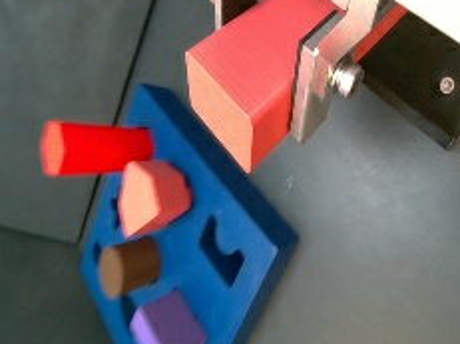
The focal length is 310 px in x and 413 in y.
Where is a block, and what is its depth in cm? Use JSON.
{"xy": [154, 193], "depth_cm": 28.5}
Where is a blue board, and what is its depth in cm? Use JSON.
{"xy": [241, 233], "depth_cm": 29.3}
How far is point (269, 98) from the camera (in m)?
0.120
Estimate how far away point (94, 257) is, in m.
0.427
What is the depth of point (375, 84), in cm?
22.5
